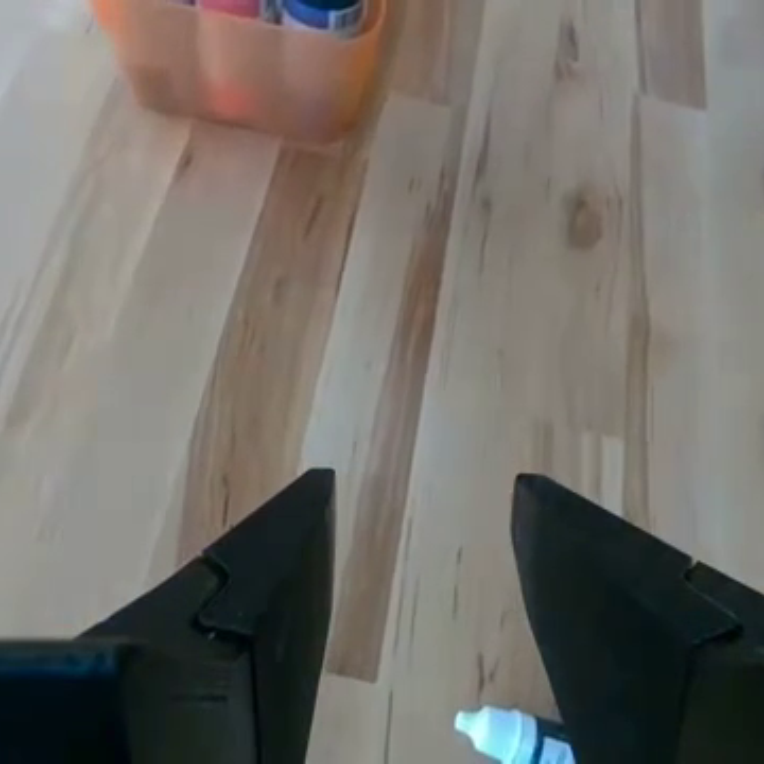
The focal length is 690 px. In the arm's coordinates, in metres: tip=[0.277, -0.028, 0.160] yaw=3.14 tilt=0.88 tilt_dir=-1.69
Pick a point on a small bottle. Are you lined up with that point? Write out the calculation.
Small bottle: pixel (512, 728)
Going straight down, the gripper lands at: (345, 659)
Offset right in the picture: about 0.056 m
Offset up in the picture: about -0.023 m
Picture right, in the arm's axes = (cos(yaw), sin(yaw)) = (cos(3.14), sin(3.14)) = (-1.000, 0.002)
Picture up, in the arm's axes = (-sin(yaw), cos(yaw)) = (-0.002, -1.000)
Move = offset right * picture right + offset up * picture up = 0.056 * (-1.000, 0.002) + (-0.023) * (-0.002, -1.000) = (-0.056, 0.023) m
New position = tip + move = (0.277, -0.028) + (-0.056, 0.023) = (0.221, -0.005) m
Distance to move = sqrt((-0.056)^2 + 0.023^2) = 0.061 m
Lined up (within 0.02 m)? 0.061 >= 0.02, so no
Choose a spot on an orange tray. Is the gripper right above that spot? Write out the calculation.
Orange tray: pixel (249, 73)
Going straight down, the gripper lands at: (345, 659)
Offset right in the picture: about -0.053 m
Offset up in the picture: about 0.235 m
Picture right, in the arm's axes = (cos(yaw), sin(yaw)) = (cos(3.14), sin(3.14)) = (-1.000, 0.002)
Picture up, in the arm's axes = (-sin(yaw), cos(yaw)) = (-0.002, -1.000)
Move = offset right * picture right + offset up * picture up = -0.053 * (-1.000, 0.002) + 0.235 * (-0.002, -1.000) = (0.053, -0.235) m
New position = tip + move = (0.277, -0.028) + (0.053, -0.235) = (0.330, -0.263) m
Distance to move = sqrt(0.053^2 + (-0.235)^2) = 0.241 m
Lined up (within 0.02 m)? 0.241 >= 0.02, so no
